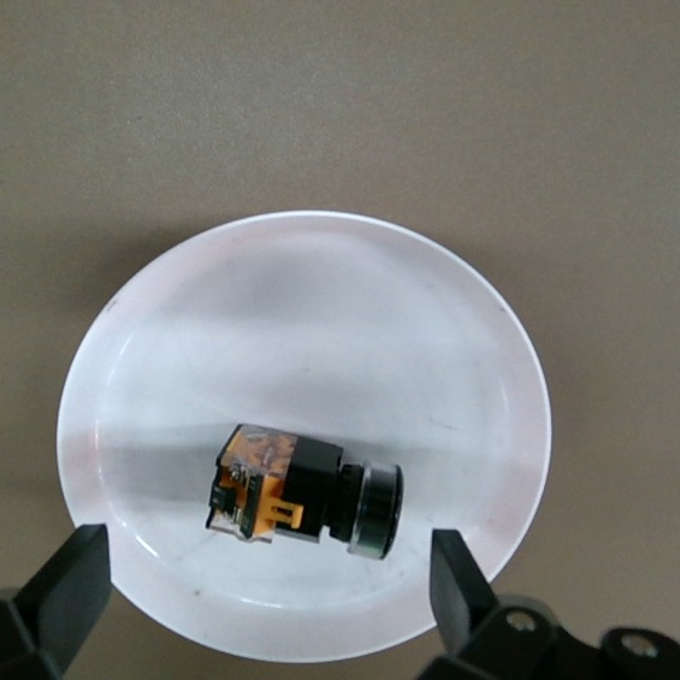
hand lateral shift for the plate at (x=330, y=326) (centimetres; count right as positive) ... 1.9
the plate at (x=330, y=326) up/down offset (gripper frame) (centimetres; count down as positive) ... -6.0
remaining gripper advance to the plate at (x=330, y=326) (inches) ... 2.1
